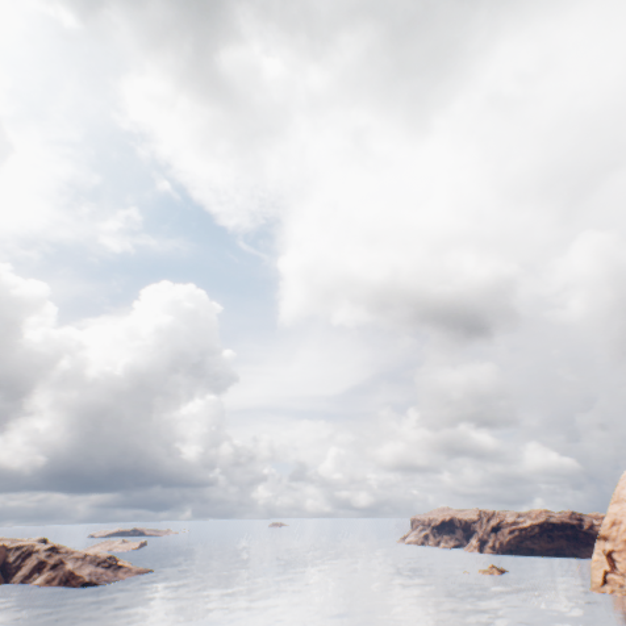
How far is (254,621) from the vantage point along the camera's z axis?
2936 inches

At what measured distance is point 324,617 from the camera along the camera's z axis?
7620cm

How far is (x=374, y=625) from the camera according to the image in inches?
2787

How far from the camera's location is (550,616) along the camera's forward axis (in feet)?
243

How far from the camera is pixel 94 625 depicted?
243ft

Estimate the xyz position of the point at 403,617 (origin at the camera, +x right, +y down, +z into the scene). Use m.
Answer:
(16.78, 57.06, 75.04)

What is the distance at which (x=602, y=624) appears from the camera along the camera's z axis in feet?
226

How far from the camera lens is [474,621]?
7171 cm

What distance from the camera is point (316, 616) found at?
77.1 metres

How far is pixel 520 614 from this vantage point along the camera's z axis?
75.2 m
